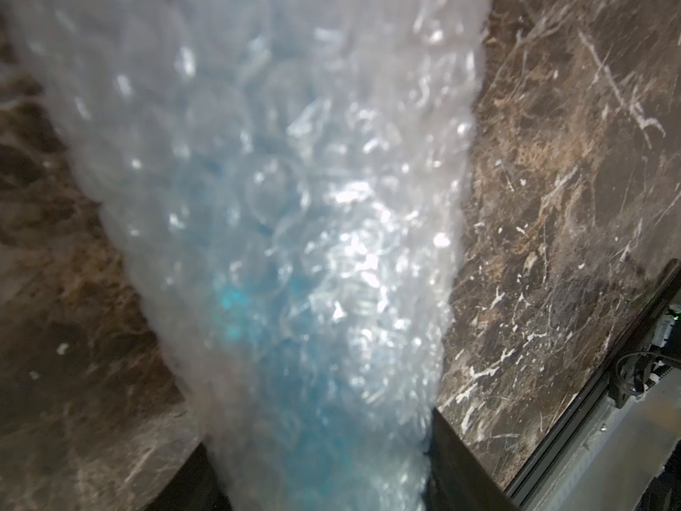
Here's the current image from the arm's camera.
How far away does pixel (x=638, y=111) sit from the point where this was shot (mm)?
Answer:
224 mm.
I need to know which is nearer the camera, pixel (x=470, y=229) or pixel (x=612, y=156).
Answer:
Pixel (x=470, y=229).
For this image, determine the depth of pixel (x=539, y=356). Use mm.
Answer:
232 mm.
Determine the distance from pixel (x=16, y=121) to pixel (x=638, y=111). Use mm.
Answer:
348 mm.
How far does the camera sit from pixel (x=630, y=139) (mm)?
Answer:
229 mm.
